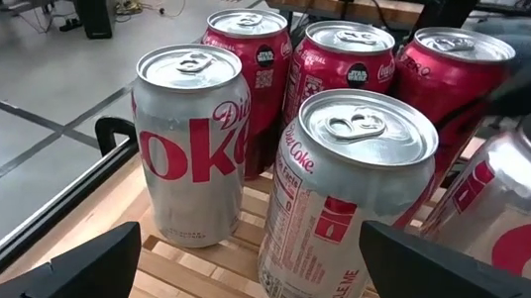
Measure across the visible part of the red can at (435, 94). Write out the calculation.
Physical size ≈ 5.6 cm
Edge pixels: (396, 72), (480, 121)
Apparent size = √((480 - 396)² + (121 - 72)²) = 97 px
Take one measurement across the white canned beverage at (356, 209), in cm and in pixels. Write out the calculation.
Physical size ≈ 5.9 cm
Edge pixels: (273, 191), (408, 221)
Apparent size = √((408 - 273)² + (221 - 191)²) = 138 px
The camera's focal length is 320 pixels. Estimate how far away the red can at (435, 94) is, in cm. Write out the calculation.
Distance = focal length · physical size / apparent size = 320 · 5.6 / 97 = 18.5 cm
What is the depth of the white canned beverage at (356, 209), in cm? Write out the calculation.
Distance = focal length · physical size / apparent size = 320 · 5.9 / 138 = 13.7 cm
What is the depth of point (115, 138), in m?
0.592
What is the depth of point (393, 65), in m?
0.202
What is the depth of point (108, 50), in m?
2.916
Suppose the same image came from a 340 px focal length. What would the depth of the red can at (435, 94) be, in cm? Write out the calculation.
Distance = focal length · physical size / apparent size = 340 · 5.6 / 97 = 19.6 cm
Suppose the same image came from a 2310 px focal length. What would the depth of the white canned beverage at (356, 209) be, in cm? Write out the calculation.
Distance = focal length · physical size / apparent size = 2310 · 5.9 / 138 = 98.8 cm
